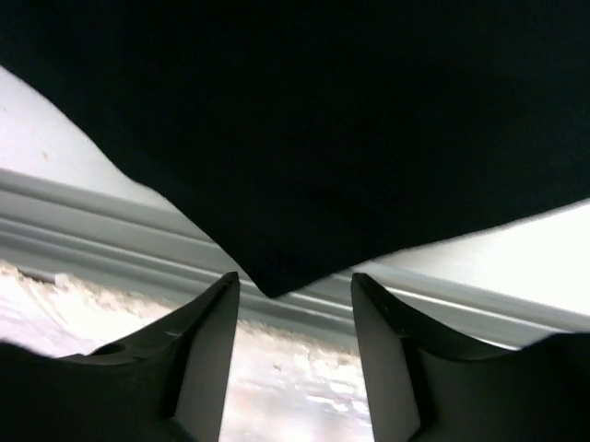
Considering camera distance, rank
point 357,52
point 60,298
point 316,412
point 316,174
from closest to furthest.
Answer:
point 357,52
point 316,174
point 60,298
point 316,412

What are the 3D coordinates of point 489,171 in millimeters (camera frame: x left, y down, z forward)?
(-52, -14, 98)

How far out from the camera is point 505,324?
16.7 cm

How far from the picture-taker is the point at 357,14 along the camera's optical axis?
76mm

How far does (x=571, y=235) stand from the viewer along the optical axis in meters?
0.110

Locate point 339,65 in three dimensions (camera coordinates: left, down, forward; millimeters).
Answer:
(-9, -37, 85)

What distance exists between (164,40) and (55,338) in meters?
0.295

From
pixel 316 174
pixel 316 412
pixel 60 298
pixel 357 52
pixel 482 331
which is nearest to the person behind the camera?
pixel 357 52

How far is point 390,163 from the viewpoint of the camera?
0.338ft

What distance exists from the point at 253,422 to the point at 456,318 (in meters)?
0.285

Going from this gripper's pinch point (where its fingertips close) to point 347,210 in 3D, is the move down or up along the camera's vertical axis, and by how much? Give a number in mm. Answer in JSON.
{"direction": "up", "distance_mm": 28}

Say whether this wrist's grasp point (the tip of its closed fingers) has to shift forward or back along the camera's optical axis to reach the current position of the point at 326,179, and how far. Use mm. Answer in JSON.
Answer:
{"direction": "back", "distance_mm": 36}

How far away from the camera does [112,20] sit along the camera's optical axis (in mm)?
87

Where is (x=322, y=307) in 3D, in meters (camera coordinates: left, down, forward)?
(-0.012, 0.045, 0.193)

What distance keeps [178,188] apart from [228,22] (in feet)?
0.216

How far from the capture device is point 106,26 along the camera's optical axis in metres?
0.089

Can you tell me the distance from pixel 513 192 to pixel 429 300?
0.075 meters

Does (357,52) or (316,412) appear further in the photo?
(316,412)

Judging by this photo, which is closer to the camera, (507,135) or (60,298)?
(507,135)

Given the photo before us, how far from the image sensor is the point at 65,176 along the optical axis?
13.8cm

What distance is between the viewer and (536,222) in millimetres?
109

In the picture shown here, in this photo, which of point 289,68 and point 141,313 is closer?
point 289,68

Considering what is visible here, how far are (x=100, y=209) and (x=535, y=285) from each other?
18.4cm

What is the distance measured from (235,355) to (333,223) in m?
0.146

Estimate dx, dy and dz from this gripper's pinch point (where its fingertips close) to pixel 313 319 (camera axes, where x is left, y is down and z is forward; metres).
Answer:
(-0.010, 0.030, 0.052)

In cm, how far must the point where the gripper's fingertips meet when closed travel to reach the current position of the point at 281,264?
1.1

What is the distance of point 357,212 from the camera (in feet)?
0.396
